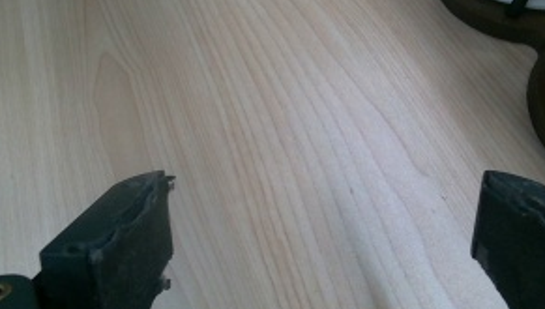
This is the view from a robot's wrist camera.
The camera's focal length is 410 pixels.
With point 544,126 as zero, what's the depth of point 263,77? [cm]
4.6
In the actual world, point 515,126 is how far from point 544,126? [cm]
1.3
Tell me the distance between the camera and point 412,0. [cm]
23.1
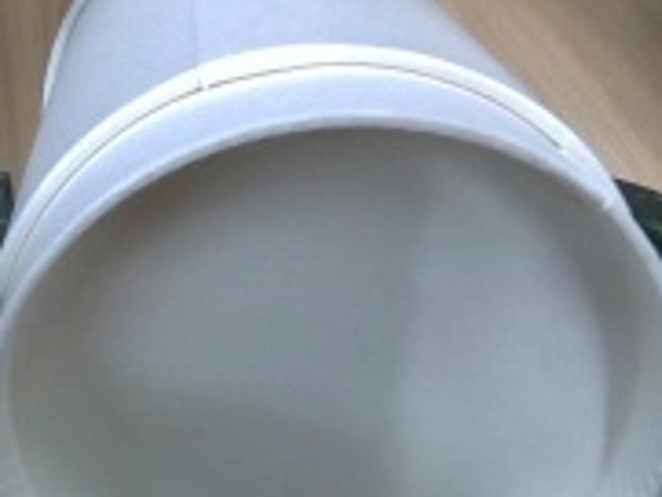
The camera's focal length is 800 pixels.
In the actual world, point 64,323 is how far from point 38,392? [cm]
0.7
Tell me the distance between the camera and point 38,392. [cm]
6.9
